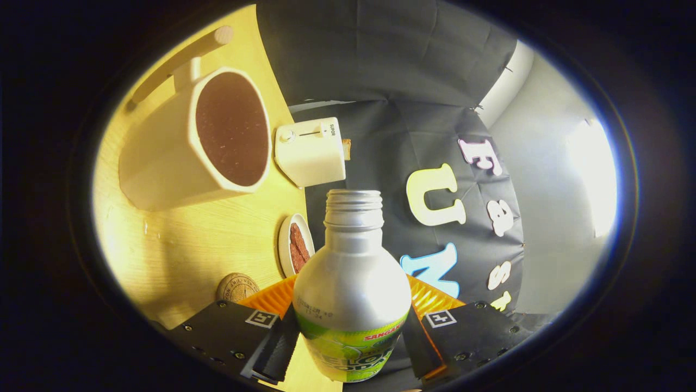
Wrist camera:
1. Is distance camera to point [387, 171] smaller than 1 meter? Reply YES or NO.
YES
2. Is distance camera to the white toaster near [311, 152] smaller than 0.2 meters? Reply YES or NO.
NO
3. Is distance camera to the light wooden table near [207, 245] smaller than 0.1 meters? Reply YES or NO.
NO
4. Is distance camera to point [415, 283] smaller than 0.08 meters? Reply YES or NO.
NO
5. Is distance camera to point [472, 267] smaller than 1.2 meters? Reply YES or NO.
YES
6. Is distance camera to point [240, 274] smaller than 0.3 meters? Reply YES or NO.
YES
